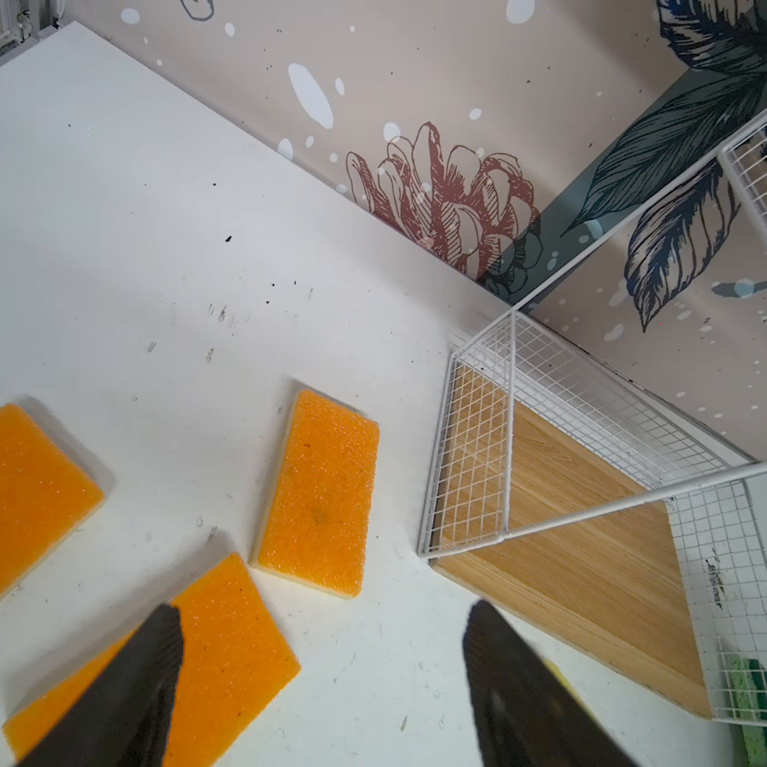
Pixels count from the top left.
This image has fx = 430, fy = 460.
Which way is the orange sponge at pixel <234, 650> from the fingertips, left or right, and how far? Approximately 1.7 inches left.
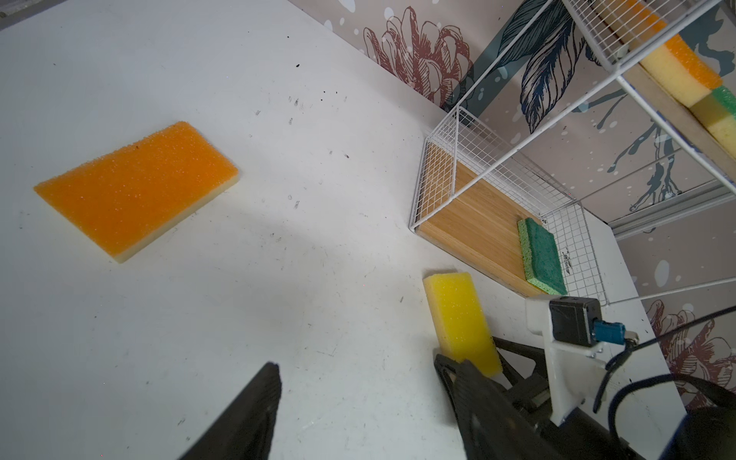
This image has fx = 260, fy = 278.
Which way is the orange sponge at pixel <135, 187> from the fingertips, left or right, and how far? Approximately 7.2 inches left.
